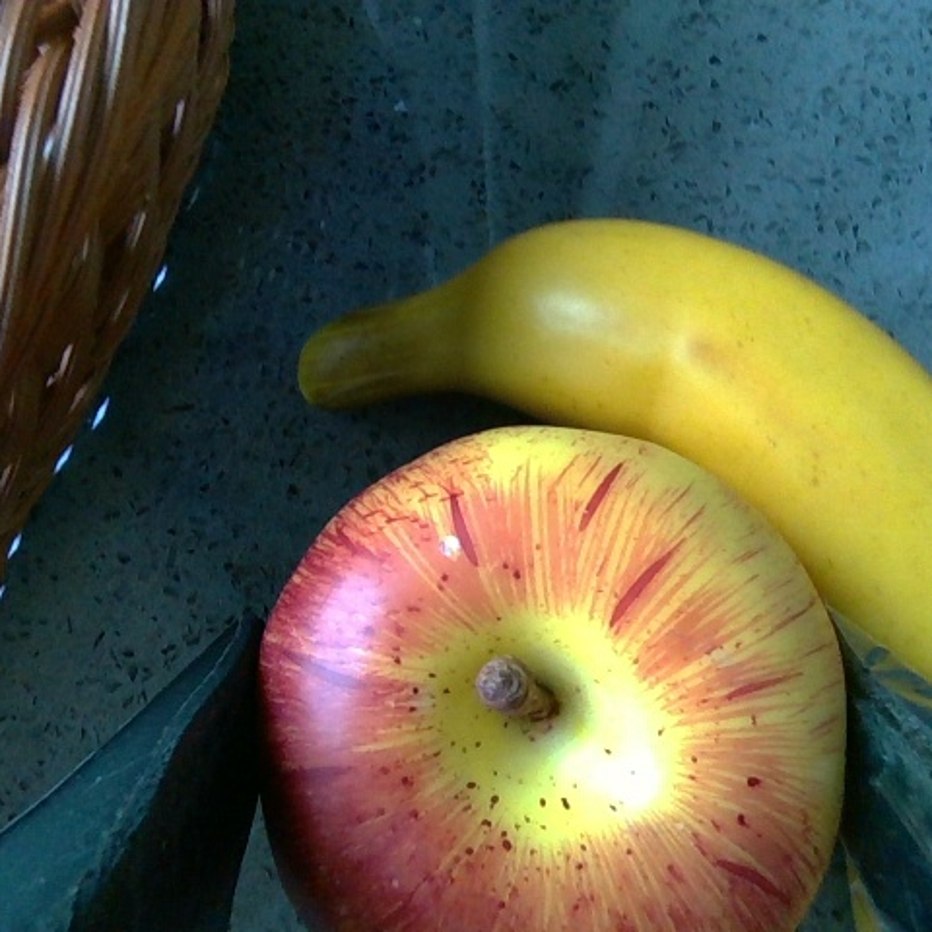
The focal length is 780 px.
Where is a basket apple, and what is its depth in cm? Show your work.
Pixel: (552, 678)
Edges: (261, 680), (841, 677)
Size in pixels = sqrt((841 - 261)^2 + (680 - 677)^2) = 580 px
True size: about 6.0 cm
Distance from the camera = focal length * true size / size in pixels = 780 * 6.0 / 580 = 8.1 cm
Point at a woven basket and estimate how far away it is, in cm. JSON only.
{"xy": [26, 134], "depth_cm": 7.8}
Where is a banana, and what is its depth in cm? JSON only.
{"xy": [651, 331], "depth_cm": 11.5}
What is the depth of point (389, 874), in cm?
7.4
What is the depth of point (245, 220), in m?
0.16
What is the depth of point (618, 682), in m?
0.08
